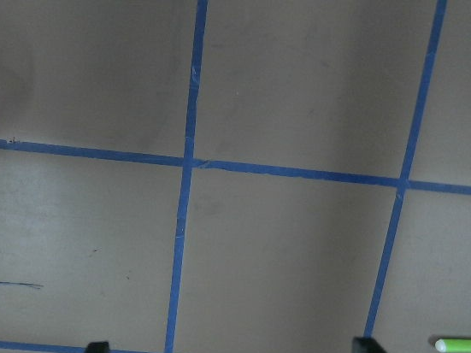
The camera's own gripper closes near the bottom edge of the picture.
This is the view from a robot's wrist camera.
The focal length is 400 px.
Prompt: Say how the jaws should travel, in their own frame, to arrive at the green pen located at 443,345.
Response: 285 mm right, 149 mm down, 309 mm forward.

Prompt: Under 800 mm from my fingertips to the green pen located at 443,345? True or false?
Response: True.

